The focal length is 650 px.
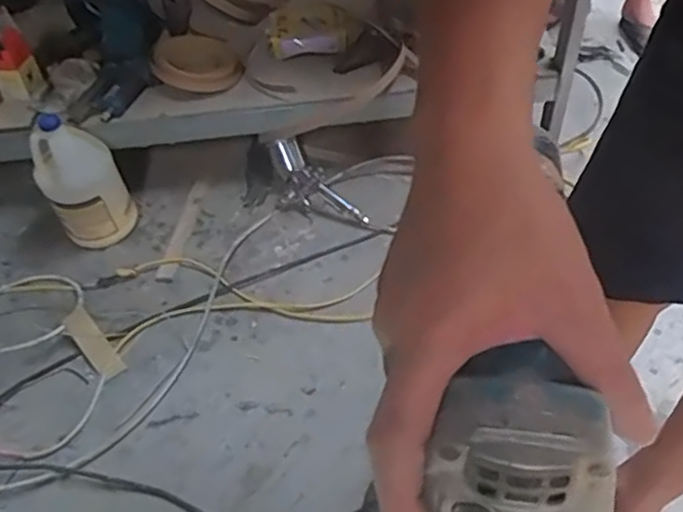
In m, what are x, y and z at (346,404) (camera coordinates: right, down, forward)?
(0.008, 0.252, 1.114)

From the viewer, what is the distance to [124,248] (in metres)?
1.43

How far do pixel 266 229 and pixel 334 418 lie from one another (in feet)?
1.58

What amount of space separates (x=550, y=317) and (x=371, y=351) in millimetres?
911

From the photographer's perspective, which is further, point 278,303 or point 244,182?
point 244,182

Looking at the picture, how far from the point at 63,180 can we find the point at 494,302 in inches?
46.73

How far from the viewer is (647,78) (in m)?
0.54

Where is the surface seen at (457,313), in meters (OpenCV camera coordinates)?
(0.046, 0.023, 0.257)

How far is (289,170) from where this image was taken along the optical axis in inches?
57.33

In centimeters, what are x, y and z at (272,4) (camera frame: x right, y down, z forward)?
(-16.3, -59.7, 156.3)

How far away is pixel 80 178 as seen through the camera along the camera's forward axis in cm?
130.5

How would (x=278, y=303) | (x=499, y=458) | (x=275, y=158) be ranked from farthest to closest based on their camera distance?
1. (x=275, y=158)
2. (x=278, y=303)
3. (x=499, y=458)

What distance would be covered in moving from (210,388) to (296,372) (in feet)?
0.50

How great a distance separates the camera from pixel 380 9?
1645 mm

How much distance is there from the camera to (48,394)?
3.819ft

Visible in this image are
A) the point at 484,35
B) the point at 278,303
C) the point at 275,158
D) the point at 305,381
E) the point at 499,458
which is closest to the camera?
the point at 499,458

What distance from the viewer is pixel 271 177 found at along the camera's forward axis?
151.3cm

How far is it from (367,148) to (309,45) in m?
0.27

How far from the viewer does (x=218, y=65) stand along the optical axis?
1403 mm

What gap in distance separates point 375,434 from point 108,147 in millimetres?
1257

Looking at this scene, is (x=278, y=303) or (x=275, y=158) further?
(x=275, y=158)

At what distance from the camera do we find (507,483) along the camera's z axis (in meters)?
0.23

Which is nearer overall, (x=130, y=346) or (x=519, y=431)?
(x=519, y=431)
